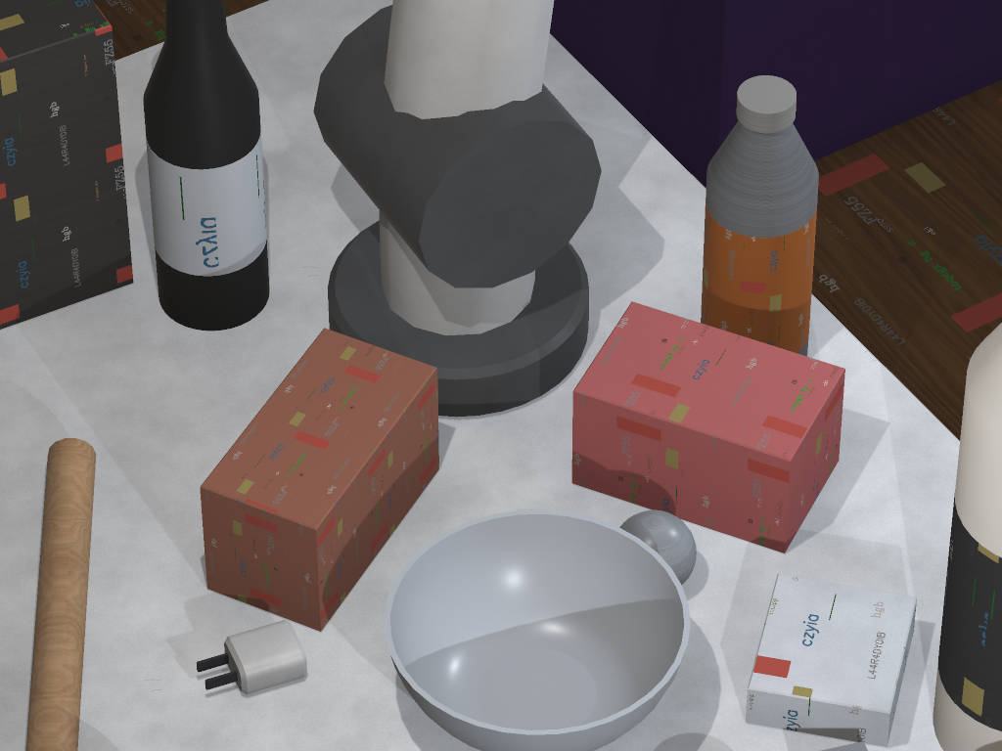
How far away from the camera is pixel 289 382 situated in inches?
86.46

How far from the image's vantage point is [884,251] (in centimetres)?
351.4

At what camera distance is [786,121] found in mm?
2195

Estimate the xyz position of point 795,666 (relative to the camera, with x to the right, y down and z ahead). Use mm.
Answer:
(143, 142, 2122)

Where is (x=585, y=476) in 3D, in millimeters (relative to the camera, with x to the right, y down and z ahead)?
(43, 52, 2240)

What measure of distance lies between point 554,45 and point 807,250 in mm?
309

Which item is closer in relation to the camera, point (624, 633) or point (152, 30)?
point (624, 633)

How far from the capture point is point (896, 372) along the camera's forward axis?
11.199ft

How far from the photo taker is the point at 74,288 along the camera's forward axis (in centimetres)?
234.0

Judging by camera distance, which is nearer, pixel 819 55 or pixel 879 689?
pixel 879 689

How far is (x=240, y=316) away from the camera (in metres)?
2.331

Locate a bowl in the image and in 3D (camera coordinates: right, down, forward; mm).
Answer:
[536,631], at (18, 127, 2167)

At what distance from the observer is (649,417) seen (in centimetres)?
219.0

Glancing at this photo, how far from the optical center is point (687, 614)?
6.906ft

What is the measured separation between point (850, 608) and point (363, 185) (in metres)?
0.335

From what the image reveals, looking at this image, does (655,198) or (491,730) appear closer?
(491,730)

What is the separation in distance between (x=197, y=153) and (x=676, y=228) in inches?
11.56

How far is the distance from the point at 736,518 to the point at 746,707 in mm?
116
